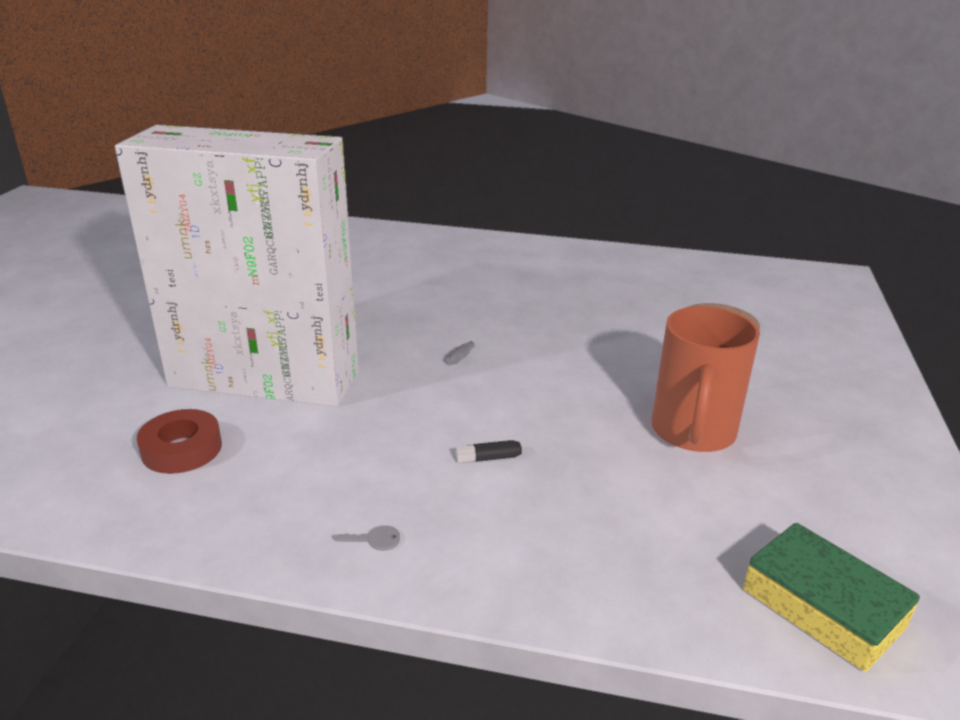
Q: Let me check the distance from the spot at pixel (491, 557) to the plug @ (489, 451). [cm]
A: Approximately 11.0 cm
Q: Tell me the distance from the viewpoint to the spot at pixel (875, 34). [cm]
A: Approximately 356.7 cm
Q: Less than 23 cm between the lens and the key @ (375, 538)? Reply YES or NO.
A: NO
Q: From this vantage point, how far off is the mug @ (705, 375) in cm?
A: Approximately 62.1 cm
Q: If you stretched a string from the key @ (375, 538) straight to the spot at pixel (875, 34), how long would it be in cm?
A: Approximately 383.9 cm
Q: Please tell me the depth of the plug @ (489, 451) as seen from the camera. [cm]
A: Approximately 65.8 cm
